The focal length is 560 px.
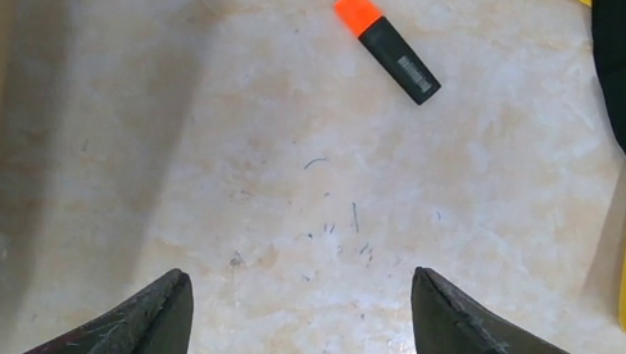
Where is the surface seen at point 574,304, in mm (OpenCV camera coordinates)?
(209, 102, 436)

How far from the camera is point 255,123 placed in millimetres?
451

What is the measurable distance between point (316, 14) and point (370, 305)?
23.9 centimetres

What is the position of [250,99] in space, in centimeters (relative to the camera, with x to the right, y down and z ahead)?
(-5.0, -6.2, 45.3)

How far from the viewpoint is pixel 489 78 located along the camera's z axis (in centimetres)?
45.1

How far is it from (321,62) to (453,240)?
179 mm

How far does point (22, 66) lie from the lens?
0.46 meters

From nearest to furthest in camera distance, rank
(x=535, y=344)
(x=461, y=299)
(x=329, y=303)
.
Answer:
(x=535, y=344) → (x=461, y=299) → (x=329, y=303)

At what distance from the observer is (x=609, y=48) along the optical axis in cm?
44.0

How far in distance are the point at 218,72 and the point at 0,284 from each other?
24.7cm

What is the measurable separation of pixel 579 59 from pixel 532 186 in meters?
0.11

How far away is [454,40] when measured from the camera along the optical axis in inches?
17.86

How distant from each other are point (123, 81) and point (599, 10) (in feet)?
1.25

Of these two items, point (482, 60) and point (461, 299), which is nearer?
point (461, 299)

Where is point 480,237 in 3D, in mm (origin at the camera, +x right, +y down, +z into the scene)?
(134, 49, 441)

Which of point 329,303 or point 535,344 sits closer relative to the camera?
point 535,344

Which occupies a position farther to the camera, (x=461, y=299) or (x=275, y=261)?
(x=275, y=261)

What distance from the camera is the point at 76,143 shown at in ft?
1.48

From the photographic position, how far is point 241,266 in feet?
1.45

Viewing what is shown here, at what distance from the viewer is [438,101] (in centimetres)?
45.0

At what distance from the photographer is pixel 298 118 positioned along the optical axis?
1.479 feet

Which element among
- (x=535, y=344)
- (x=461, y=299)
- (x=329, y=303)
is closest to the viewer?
(x=535, y=344)

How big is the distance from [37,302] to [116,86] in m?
0.19
